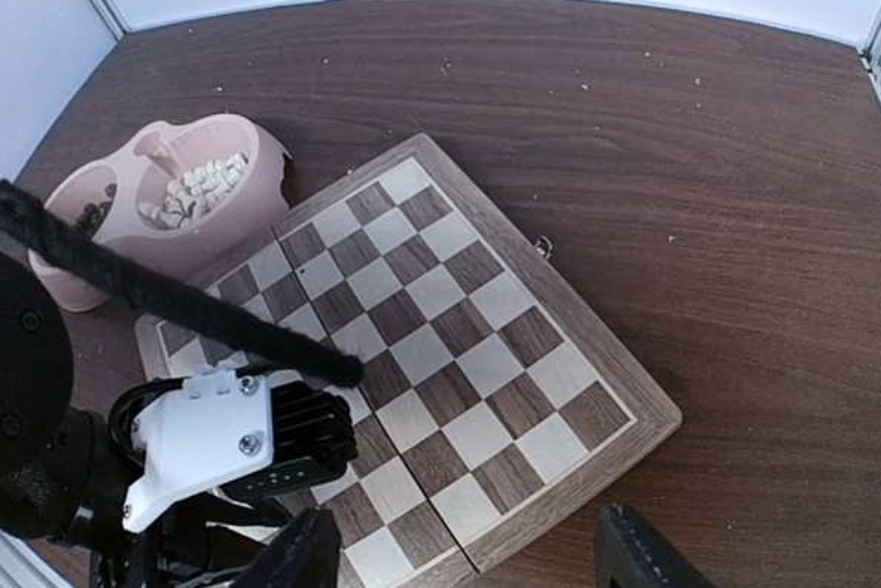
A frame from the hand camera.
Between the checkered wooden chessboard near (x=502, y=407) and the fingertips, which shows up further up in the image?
the checkered wooden chessboard near (x=502, y=407)
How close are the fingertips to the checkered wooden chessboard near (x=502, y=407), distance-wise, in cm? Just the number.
19.2
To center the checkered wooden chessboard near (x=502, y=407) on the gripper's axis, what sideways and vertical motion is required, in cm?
right: 2.3; down: 10.0
